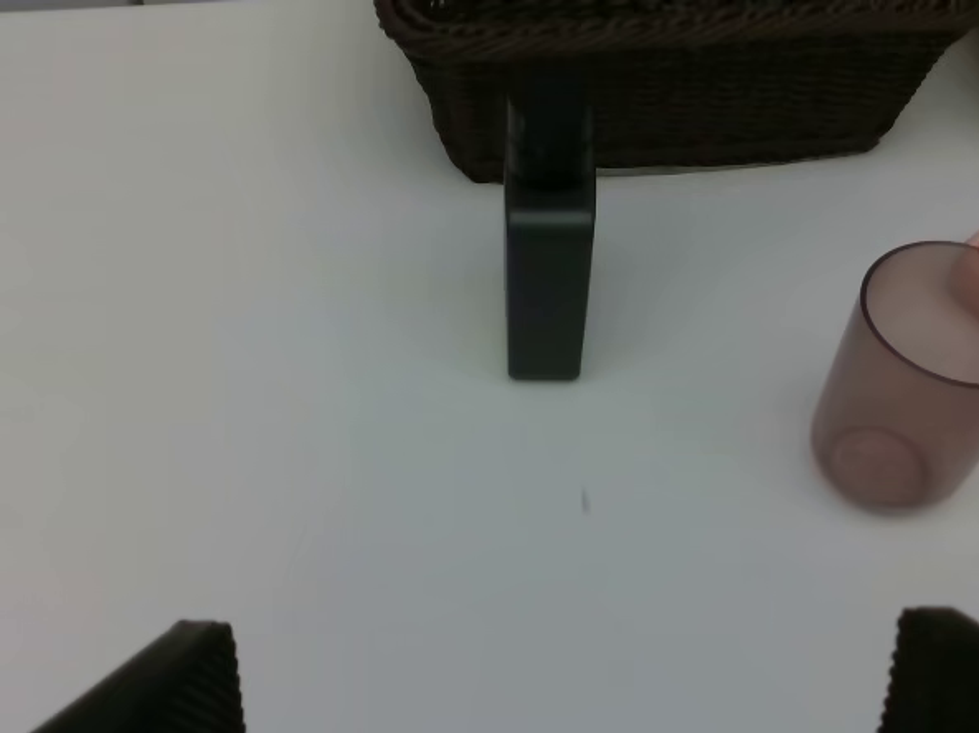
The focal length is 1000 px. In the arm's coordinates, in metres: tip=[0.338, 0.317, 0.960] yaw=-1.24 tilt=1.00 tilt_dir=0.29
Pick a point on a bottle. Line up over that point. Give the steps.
Bottle: at (548, 264)
Where the gripper would land: below the image
Error right in the image ≈ 0.013 m
Error up in the image ≈ 0.213 m
Image right, in the arm's axes = (cos(yaw), sin(yaw)) = (cos(-1.24), sin(-1.24)) = (0.325, -0.946)
Image up, in the arm's axes = (-sin(yaw), cos(yaw)) = (0.946, 0.325)
Move = error right × image right + error up × image up = 0.013 × (0.325, -0.946) + 0.213 × (0.946, 0.325) = (0.206, 0.057) m
Goal = tip + move = (0.338, 0.317) + (0.206, 0.057) = (0.544, 0.374) m
Distance to move = √(0.206² + 0.057²) = 0.214 m
Already lined up (within 0.02 m)? 0.214 ≥ 0.02, so no
